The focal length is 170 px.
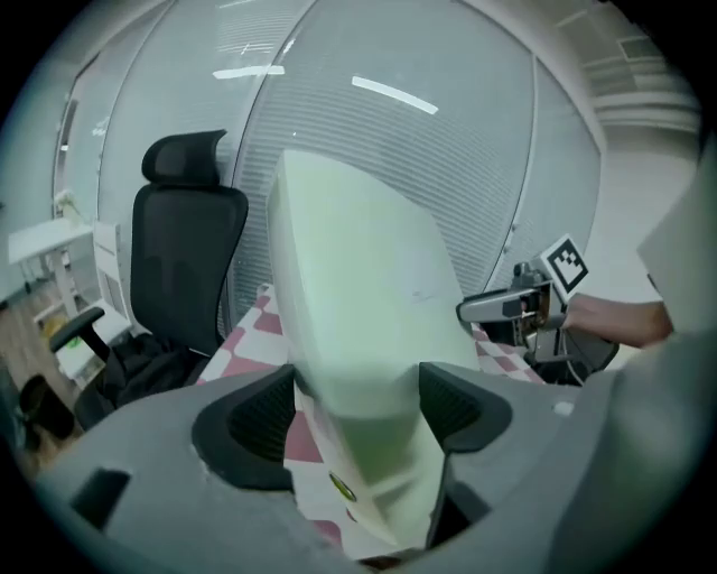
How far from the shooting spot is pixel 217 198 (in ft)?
1.18

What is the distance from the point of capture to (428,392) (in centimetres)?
7.5

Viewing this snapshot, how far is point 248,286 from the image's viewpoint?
0.59m

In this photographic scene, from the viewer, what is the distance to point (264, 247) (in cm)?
54.5

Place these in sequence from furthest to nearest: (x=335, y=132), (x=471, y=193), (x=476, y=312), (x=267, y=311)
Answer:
(x=471, y=193) → (x=335, y=132) → (x=267, y=311) → (x=476, y=312)

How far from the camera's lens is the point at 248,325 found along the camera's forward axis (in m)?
0.30

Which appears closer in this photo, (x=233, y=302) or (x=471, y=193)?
(x=471, y=193)

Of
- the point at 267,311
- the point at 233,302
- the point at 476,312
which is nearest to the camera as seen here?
the point at 476,312

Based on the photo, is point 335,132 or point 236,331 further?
point 335,132

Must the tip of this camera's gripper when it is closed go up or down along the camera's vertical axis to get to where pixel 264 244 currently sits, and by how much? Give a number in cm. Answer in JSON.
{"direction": "up", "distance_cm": 19.4}

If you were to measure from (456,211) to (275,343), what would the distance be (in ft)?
2.28

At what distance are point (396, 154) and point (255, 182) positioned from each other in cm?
46.7

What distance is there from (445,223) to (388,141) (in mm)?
346

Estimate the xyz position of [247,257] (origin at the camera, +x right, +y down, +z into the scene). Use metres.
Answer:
(-0.413, -0.101, 0.551)

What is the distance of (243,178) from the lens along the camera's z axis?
446 mm

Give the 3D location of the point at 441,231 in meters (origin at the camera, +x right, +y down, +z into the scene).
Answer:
(0.305, -0.198, 0.579)

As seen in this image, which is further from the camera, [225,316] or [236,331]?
[225,316]

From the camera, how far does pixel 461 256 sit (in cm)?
62.3

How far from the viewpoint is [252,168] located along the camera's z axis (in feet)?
1.43

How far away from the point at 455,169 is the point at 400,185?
22.3cm

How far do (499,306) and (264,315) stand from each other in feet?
1.39

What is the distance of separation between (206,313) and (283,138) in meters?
0.59

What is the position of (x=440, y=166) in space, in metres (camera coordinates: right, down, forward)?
(0.281, -0.411, 0.485)

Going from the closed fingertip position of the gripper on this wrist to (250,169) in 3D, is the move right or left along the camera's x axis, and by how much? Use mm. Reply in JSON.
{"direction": "left", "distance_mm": 368}

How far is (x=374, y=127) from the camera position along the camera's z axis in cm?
42.3

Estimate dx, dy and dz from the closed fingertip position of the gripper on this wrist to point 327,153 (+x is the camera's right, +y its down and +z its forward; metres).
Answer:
(-0.108, -0.467, 0.338)

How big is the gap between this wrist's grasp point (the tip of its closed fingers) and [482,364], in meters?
0.43
